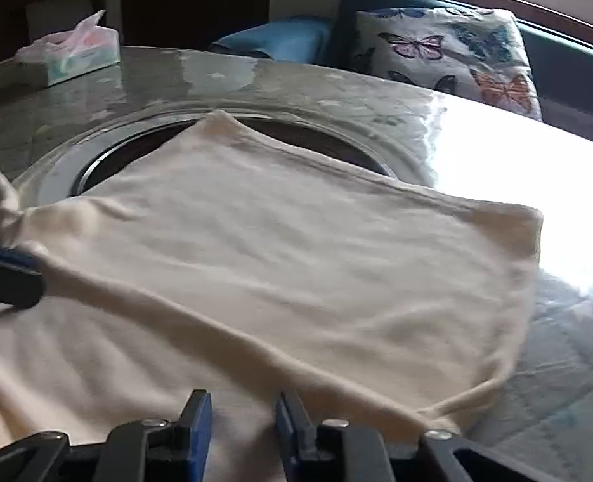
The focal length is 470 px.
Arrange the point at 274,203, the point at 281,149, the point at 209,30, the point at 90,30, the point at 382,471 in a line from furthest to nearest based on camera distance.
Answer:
the point at 209,30, the point at 90,30, the point at 281,149, the point at 274,203, the point at 382,471

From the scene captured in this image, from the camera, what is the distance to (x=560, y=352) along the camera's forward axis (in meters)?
0.220

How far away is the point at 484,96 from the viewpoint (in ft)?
4.645

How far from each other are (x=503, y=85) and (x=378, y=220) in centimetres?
139.8

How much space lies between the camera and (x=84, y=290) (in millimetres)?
210

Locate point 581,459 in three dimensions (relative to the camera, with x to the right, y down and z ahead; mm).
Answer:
(131, 92, 166)

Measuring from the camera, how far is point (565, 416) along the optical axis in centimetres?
18.5

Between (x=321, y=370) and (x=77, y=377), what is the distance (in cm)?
10.0

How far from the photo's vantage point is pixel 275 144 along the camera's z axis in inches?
15.05

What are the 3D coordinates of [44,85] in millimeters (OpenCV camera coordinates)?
(-315, -209, 522)

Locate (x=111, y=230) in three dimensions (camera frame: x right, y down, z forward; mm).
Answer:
(-113, -8, 273)

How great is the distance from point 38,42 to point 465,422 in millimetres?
634

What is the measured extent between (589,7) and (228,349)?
267.7 centimetres

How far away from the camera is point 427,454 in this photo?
8.2 cm

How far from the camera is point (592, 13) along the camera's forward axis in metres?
1.909

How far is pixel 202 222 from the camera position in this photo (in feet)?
0.941

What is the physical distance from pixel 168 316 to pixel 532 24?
90.59 inches

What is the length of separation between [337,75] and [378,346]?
0.473 m

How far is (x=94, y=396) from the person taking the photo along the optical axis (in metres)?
0.166

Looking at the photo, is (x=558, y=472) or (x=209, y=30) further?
(x=209, y=30)

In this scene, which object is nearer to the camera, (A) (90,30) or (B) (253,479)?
(B) (253,479)

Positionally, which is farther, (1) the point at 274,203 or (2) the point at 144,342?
(1) the point at 274,203

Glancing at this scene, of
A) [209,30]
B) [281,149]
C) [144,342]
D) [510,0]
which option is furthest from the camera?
[209,30]
